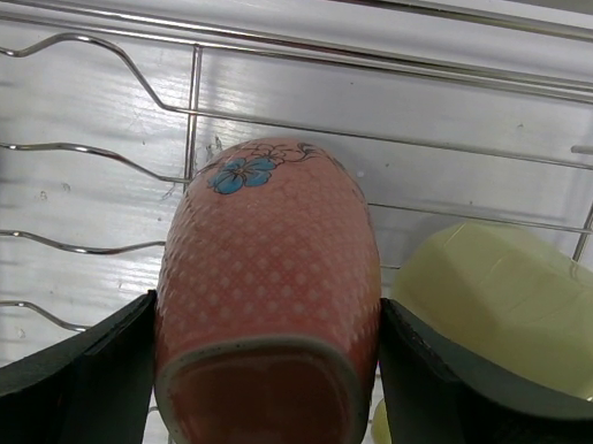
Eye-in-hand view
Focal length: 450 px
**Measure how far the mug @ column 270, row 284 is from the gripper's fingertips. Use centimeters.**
The mug @ column 270, row 284 is 3.9 cm away.

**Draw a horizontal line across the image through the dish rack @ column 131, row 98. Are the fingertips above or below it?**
In the image, the fingertips are below the dish rack @ column 131, row 98.

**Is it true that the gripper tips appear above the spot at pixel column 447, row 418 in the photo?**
Yes.

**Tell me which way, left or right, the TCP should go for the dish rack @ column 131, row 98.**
The dish rack @ column 131, row 98? left.

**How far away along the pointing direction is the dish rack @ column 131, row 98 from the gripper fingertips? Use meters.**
Estimated 0.112 m.

